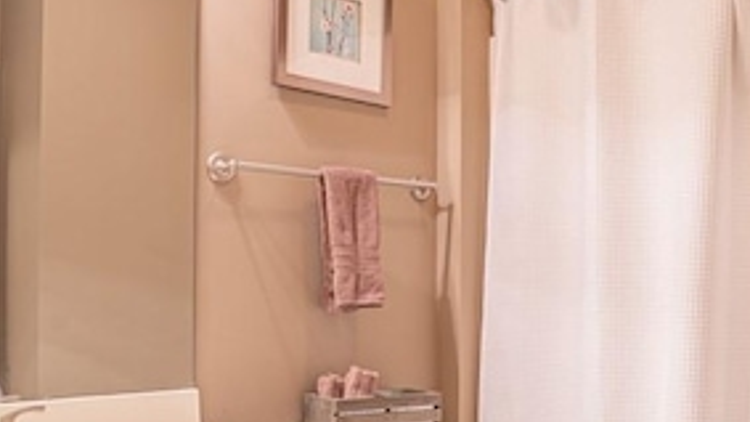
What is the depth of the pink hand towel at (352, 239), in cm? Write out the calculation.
Edges: (346, 168), (355, 309)
True span ~ 33.4 cm
Span in pixels = sqrt((355 - 346)**2 + (309 - 168)**2) = 141 px
Focal length ~ 810 px
Distance from the camera = focal length * true span / span in pixels = 810 * 33.4 / 141 = 191.9 cm
